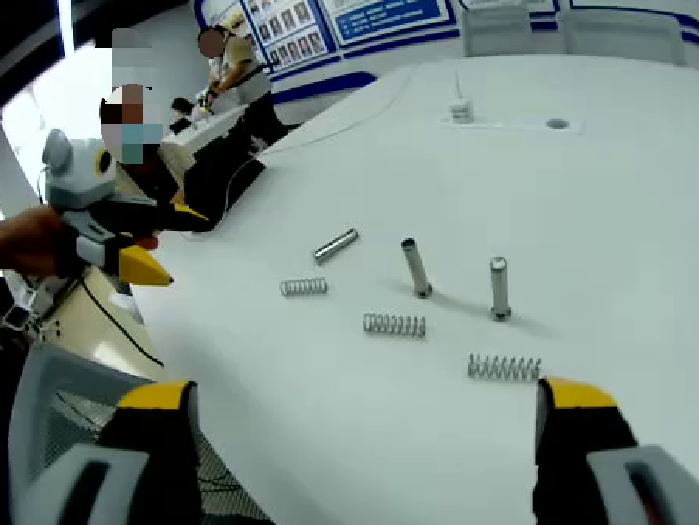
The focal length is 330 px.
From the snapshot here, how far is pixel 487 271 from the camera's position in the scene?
0.271m

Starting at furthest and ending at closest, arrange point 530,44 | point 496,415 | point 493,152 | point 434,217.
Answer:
point 530,44 → point 493,152 → point 434,217 → point 496,415

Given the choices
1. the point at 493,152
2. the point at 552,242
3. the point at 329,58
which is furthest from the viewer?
the point at 329,58

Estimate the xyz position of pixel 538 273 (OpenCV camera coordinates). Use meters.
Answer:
(0.160, 0.012, 0.246)

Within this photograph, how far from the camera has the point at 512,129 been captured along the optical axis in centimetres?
44.1

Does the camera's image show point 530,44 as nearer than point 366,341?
No

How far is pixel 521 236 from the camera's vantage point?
11.15 inches

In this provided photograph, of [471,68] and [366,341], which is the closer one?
[366,341]

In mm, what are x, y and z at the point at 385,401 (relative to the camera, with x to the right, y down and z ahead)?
(25, 102, 222)

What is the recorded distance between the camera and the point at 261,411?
251 millimetres

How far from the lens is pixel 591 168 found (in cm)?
30.5

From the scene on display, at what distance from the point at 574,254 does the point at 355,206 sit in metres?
0.280

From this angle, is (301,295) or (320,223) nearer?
(301,295)

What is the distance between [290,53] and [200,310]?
3378 mm

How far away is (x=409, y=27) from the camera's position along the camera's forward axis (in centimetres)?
195.4

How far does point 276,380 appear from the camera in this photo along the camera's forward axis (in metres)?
0.271

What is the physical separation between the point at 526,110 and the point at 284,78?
11.368 ft

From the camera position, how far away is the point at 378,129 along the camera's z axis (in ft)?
2.062

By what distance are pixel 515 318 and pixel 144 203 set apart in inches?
14.74

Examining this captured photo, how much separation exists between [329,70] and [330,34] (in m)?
0.401

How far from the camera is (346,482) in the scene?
7.27 inches

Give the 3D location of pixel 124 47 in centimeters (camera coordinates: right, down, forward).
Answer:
(-299.0, -265.2, 276.6)

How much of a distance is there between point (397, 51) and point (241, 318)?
258.3cm
